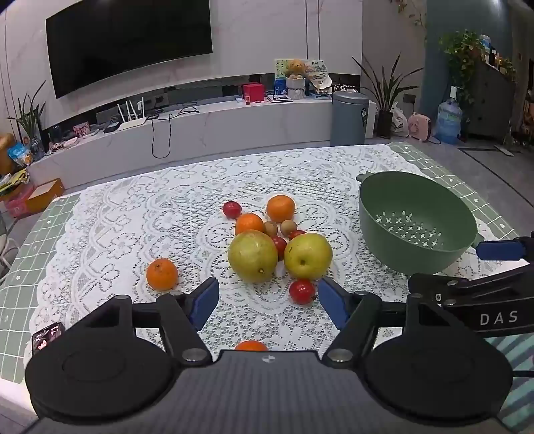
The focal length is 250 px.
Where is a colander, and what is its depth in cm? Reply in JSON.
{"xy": [418, 226], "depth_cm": 39.6}
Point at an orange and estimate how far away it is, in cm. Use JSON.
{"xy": [247, 222], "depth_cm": 35.9}
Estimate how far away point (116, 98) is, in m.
1.41
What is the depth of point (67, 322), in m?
0.26
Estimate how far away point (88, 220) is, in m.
0.45
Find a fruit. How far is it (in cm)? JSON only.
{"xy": [253, 255], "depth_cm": 29.3}
